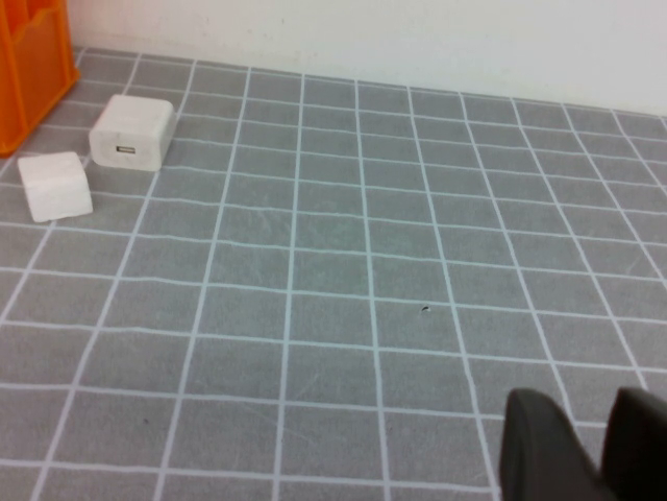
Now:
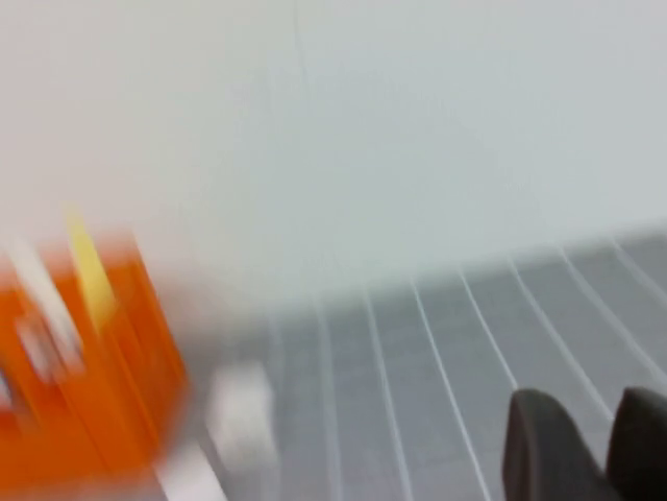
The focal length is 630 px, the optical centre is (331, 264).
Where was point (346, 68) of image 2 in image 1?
out of view
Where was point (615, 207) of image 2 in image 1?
[582, 76]
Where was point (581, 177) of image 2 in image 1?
[564, 31]
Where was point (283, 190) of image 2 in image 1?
out of view
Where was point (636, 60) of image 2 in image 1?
out of view
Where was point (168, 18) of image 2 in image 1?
out of view
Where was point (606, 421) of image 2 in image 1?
[505, 265]
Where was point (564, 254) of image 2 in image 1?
[515, 107]
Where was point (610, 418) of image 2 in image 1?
[510, 264]
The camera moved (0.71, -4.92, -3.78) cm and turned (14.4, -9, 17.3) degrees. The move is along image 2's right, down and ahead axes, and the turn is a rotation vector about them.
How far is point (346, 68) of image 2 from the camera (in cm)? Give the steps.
In image 1: out of view, so can't triangulate
Estimated depth ≈ 56.0 cm
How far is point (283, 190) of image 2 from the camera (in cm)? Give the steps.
In image 1: out of view, so can't triangulate
Estimated depth ≈ 61.0 cm
